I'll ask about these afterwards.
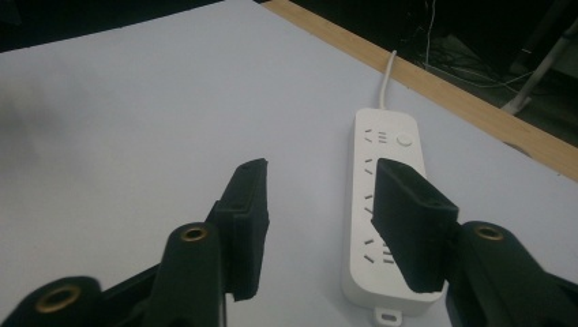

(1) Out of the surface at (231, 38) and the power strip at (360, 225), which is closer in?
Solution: The power strip at (360, 225), by the look of it.
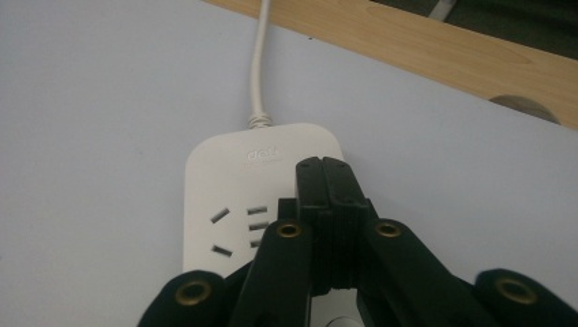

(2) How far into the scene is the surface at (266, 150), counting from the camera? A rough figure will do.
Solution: About 124mm.
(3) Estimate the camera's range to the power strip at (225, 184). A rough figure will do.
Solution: The power strip at (225, 184) sits about 116mm away.
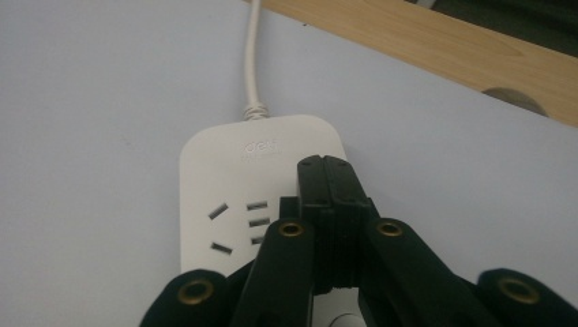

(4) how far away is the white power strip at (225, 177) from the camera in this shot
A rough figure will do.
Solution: Roughly 111mm from the viewpoint.
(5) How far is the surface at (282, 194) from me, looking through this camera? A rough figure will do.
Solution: It's roughly 103mm from the lens.
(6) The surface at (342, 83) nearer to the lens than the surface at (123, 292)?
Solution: no
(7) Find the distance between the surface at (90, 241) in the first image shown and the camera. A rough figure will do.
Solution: Its depth is about 239mm.
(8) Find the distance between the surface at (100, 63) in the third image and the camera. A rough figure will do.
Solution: I'd say 182mm.
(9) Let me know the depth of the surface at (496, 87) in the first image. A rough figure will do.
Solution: Roughly 1592mm from the viewpoint.
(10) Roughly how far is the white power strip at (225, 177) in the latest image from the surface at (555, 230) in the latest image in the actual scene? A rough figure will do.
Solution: 153mm
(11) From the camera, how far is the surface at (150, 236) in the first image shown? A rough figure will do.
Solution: It's about 246mm away.
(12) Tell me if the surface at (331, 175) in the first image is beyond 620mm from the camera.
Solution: no
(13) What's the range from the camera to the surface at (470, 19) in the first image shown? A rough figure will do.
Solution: The camera is 1578mm from the surface at (470, 19) in the first image shown.
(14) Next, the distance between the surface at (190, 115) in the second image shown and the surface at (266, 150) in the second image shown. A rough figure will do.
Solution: Straight line: 76mm.
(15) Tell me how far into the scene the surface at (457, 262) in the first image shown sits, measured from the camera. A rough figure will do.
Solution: 67mm, roughly.
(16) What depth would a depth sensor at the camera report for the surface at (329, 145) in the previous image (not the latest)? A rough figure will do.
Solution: About 124mm from the camera.
